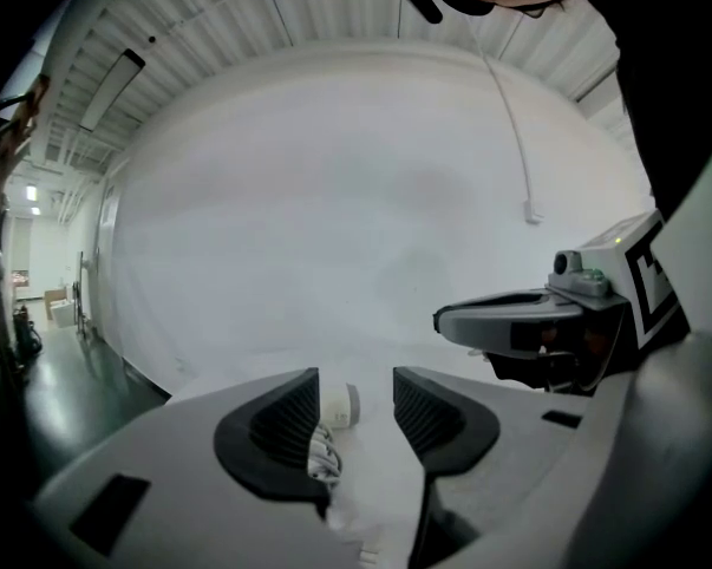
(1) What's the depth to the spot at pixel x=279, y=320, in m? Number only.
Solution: 0.697
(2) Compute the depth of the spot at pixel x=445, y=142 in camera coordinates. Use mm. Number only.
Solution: 582
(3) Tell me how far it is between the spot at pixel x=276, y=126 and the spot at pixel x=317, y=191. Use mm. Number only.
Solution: 465
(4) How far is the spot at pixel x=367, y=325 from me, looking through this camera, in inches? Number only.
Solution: 25.9
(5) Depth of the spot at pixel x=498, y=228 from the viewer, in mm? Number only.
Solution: 581
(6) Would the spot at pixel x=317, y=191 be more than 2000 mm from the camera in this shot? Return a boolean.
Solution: False
